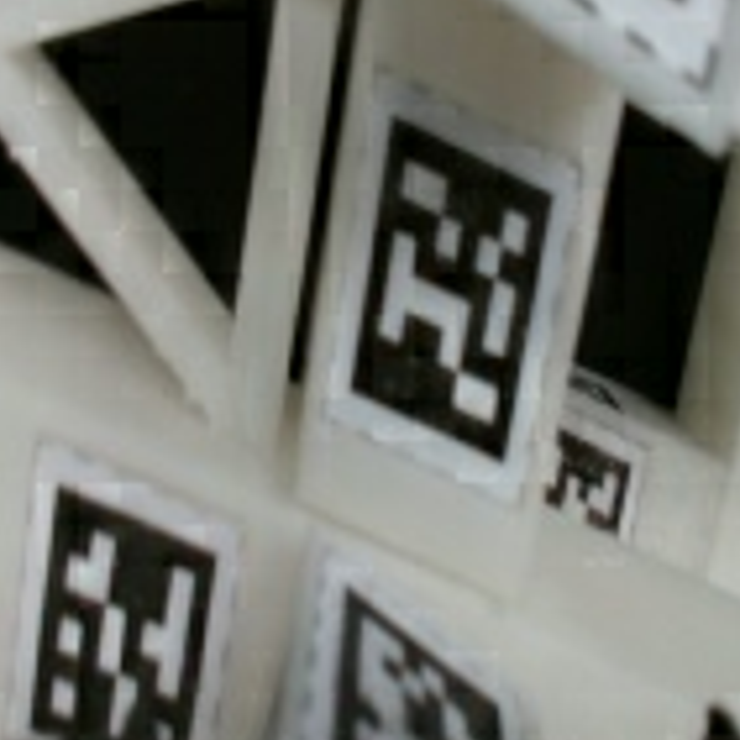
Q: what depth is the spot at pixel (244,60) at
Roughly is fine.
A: It's about 19 centimeters away.
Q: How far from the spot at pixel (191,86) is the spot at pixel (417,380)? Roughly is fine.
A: Just about 11 centimeters.
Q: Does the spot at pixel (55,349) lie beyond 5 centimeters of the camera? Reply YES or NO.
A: YES.
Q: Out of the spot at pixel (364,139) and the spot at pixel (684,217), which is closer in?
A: The spot at pixel (364,139), by the look of it.
